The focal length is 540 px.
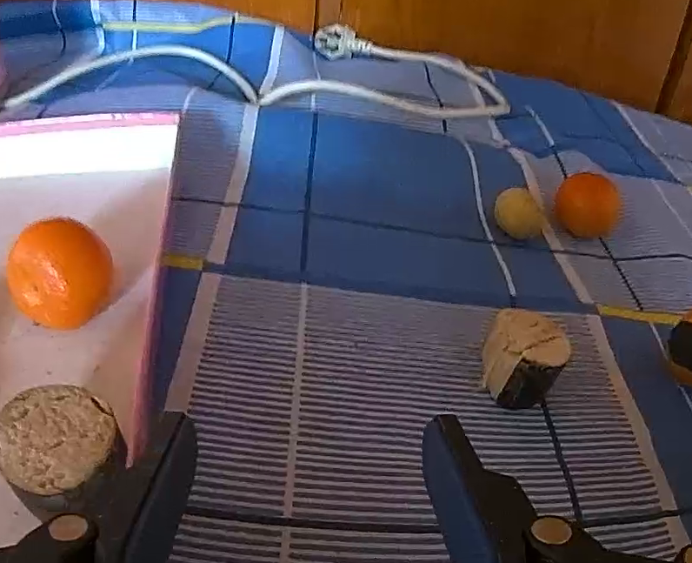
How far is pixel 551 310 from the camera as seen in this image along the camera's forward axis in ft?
0.77

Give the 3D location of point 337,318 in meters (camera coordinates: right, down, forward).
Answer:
(-0.003, 0.015, 0.209)

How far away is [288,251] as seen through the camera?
0.24 m

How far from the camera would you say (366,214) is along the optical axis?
0.27m

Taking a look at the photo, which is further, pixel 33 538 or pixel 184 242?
pixel 184 242

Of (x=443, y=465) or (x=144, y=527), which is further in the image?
(x=443, y=465)

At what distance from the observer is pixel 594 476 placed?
166 mm

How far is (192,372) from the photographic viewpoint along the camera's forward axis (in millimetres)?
175

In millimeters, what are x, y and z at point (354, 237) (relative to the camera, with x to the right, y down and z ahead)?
(4, -20, 252)

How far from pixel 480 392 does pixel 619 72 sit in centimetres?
46.7

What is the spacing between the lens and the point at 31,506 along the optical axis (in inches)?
4.38

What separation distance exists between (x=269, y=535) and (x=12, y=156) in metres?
0.23

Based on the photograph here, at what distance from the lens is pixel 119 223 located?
0.735ft

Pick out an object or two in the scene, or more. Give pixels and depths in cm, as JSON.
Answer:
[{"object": "white tray", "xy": [35, 164], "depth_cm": 24.4}]

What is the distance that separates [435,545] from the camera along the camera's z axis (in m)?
0.14

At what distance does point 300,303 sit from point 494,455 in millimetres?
95

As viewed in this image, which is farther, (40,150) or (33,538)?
(40,150)

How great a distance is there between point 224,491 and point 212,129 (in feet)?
0.70
